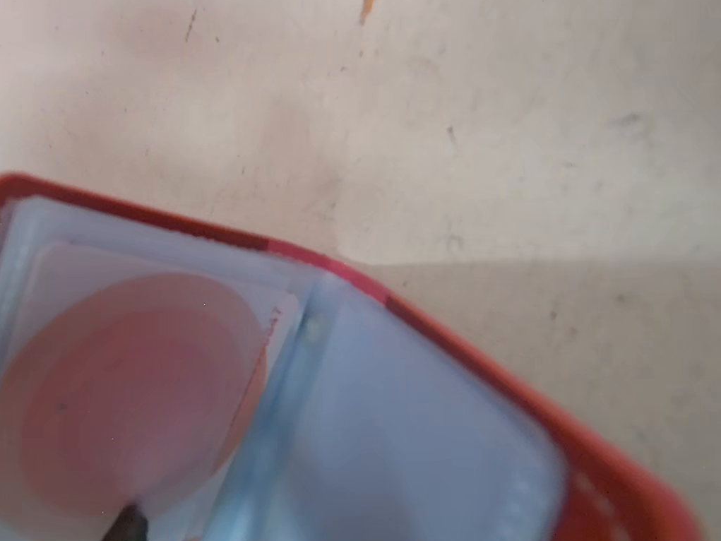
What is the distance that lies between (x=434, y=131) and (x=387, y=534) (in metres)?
0.07

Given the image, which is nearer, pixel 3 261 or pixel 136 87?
pixel 3 261

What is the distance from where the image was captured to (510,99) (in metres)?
0.10

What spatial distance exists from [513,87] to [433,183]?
0.02 m

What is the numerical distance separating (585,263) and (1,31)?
32.4cm

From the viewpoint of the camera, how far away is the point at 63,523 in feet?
0.23

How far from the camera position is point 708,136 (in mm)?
84

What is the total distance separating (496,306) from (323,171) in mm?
48

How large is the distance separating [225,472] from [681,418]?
0.249 feet

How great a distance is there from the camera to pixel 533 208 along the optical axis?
0.09 meters

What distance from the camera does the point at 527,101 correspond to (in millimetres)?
95

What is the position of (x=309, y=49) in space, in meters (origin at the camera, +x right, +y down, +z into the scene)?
(-0.014, -0.053, 0.121)

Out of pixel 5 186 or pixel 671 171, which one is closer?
pixel 5 186

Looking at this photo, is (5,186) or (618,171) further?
(618,171)

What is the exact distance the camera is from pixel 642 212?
86mm

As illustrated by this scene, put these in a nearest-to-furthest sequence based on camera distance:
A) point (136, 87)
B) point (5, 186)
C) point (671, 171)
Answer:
point (5, 186)
point (671, 171)
point (136, 87)

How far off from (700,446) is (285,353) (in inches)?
2.49

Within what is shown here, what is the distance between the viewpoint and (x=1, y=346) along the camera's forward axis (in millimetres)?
54

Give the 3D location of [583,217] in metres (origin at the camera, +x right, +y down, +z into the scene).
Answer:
(0.035, -0.008, 0.089)

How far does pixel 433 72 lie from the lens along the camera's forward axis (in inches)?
4.11

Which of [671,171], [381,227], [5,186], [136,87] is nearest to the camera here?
[5,186]

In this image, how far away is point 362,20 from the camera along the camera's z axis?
0.12m

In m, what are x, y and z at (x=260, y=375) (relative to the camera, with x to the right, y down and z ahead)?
(-0.020, 0.019, 0.092)
